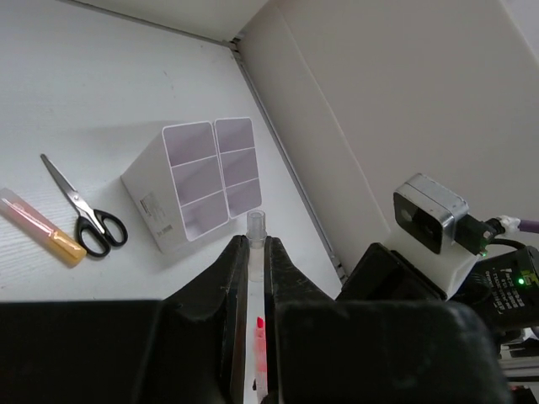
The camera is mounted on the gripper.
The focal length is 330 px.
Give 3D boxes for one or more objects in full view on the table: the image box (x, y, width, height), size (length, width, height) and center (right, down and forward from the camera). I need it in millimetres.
1. white pen holder: [121, 118, 141, 134]; [195, 149, 124]; [-106, -32, 540] mm

